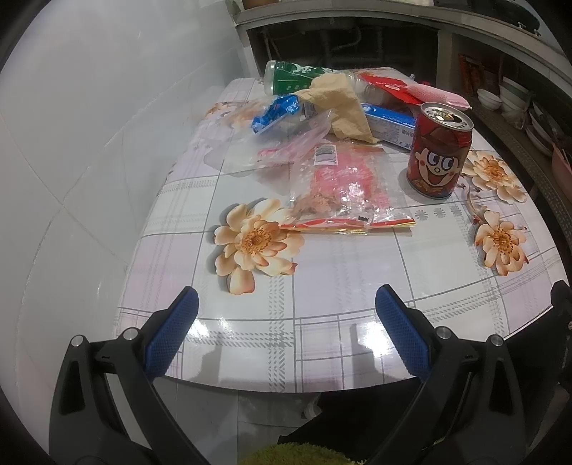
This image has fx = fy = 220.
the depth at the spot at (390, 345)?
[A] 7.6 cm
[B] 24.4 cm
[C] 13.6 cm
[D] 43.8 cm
C
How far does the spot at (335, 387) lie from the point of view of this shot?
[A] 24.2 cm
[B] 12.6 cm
B
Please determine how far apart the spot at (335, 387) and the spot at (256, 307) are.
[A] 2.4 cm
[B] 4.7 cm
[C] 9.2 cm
C
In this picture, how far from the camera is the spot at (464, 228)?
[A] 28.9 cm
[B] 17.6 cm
B
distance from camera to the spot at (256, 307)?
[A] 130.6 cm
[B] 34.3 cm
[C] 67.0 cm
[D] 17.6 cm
D
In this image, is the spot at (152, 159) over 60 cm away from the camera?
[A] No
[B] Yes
A
